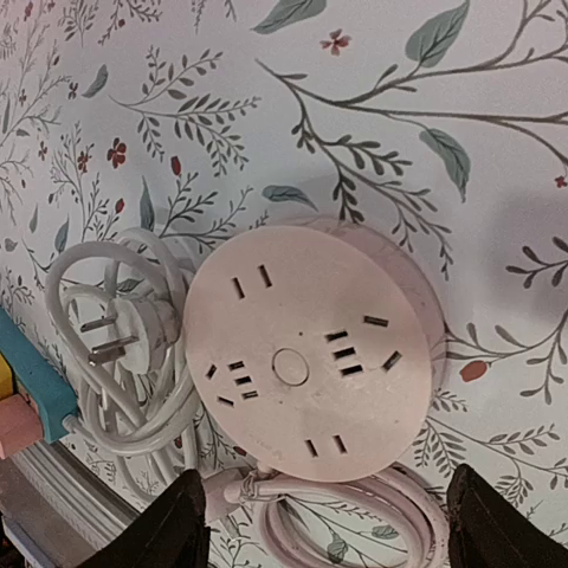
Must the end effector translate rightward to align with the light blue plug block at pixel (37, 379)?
no
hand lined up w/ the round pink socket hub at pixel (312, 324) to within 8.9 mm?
no
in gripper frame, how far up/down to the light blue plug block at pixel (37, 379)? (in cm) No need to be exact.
9 cm down
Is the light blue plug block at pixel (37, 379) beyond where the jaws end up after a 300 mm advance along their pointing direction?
no
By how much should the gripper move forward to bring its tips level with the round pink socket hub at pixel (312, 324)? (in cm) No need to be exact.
5 cm
